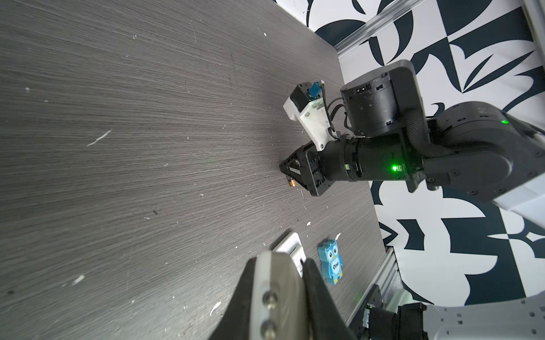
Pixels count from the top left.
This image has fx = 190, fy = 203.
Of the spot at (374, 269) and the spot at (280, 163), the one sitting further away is the spot at (374, 269).
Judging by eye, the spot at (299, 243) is 33.6 cm from the camera.
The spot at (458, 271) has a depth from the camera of 57.3 cm.
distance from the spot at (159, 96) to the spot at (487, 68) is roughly 76.7 cm
